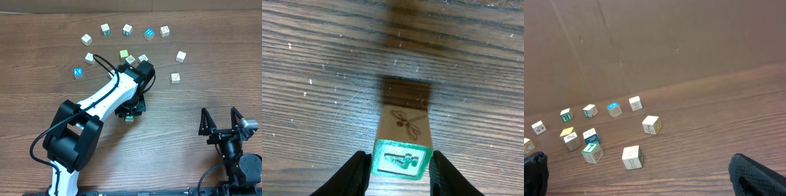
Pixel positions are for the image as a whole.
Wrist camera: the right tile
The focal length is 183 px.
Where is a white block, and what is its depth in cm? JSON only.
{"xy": [632, 157], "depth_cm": 32.6}
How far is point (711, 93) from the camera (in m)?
0.50
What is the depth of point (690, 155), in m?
0.33
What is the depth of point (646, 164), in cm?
34.1
